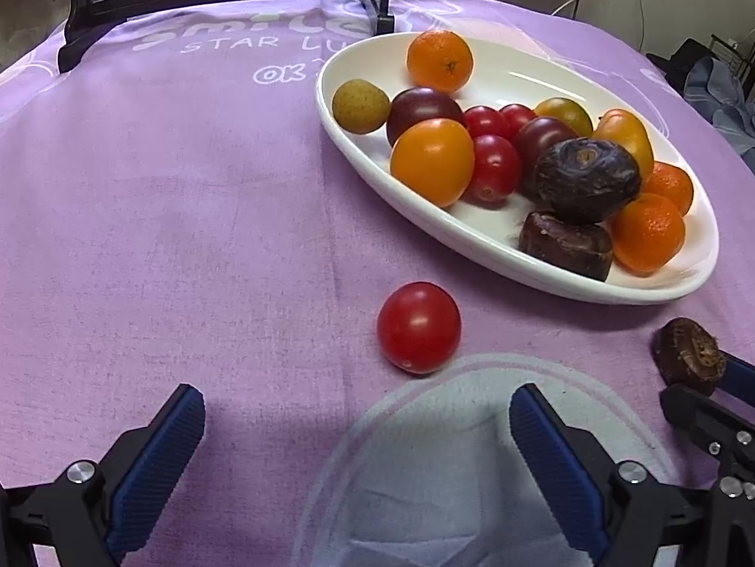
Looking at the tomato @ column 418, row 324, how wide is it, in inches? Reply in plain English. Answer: The real-world width of the tomato @ column 418, row 324 is close to 1.1 inches.
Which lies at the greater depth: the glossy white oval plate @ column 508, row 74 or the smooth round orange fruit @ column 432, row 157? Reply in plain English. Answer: Of the glossy white oval plate @ column 508, row 74 and the smooth round orange fruit @ column 432, row 157, the one sitting further away is the glossy white oval plate.
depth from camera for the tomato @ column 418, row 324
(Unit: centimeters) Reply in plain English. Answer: The z-distance from the camera to the tomato @ column 418, row 324 is 12.3 centimeters.
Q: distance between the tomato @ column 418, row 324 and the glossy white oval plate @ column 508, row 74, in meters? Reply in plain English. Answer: Taking depth into account, the tomato @ column 418, row 324 and the glossy white oval plate @ column 508, row 74 are 0.253 meters apart.
